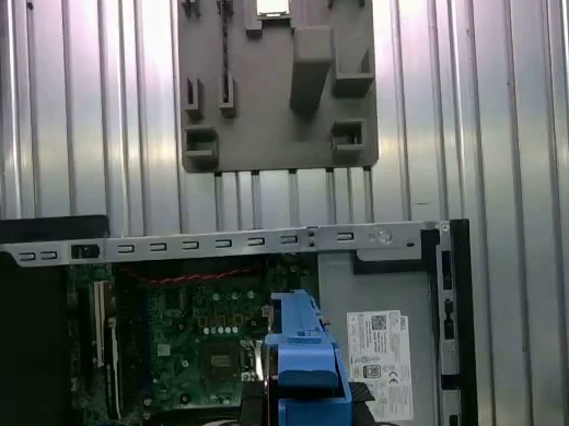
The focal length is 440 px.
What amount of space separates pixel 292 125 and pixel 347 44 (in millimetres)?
102

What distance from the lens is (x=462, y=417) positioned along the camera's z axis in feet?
0.94

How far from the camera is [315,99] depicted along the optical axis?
16.99 inches

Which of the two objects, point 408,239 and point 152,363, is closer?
point 408,239

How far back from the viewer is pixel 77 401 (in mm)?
435

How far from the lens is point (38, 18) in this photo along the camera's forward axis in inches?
18.73

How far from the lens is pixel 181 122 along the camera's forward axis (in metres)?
0.47

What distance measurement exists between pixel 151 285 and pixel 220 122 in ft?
0.61

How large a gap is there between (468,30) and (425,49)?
5.5 cm

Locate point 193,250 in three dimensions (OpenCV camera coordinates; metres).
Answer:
(-0.061, 0.026, 0.290)

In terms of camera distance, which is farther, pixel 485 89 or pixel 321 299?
pixel 485 89

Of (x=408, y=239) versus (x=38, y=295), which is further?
(x=38, y=295)

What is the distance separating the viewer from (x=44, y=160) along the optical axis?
18.39 inches

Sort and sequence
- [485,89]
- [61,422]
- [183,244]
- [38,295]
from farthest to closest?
[485,89] > [61,422] > [38,295] > [183,244]

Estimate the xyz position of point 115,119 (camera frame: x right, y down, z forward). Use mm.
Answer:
(-183, -101, 470)

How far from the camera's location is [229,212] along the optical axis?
46.1cm

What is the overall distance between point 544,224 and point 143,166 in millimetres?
432

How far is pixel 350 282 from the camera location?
303 millimetres

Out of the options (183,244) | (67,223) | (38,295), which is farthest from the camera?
(38,295)

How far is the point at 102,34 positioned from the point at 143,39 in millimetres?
47

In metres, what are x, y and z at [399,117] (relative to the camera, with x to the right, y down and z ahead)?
(0.123, -0.102, 0.472)

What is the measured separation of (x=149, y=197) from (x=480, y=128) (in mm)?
362

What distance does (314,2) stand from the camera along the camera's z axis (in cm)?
46.8
